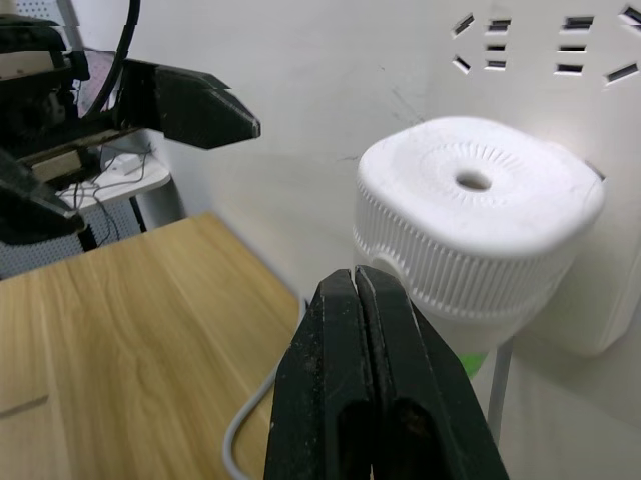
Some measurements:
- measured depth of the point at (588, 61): 120 millimetres
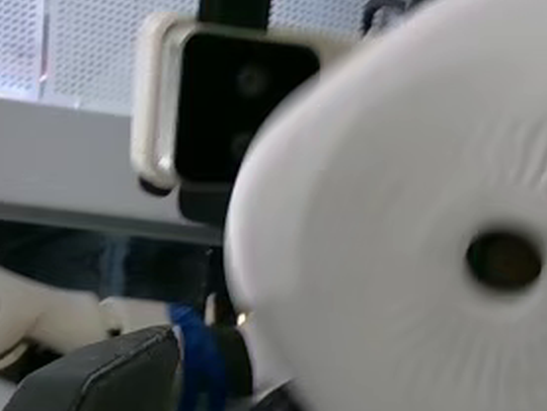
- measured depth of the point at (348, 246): 85 millimetres
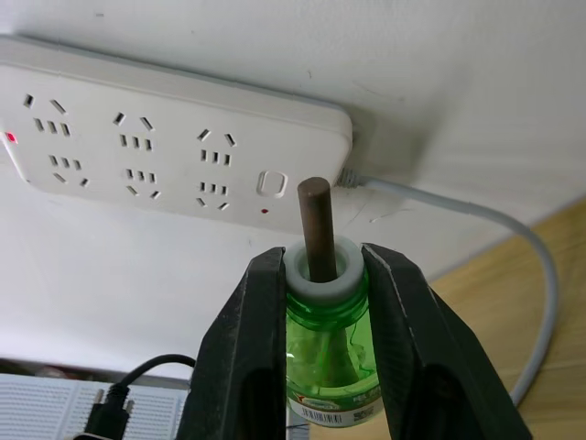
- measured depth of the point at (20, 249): 371 millimetres
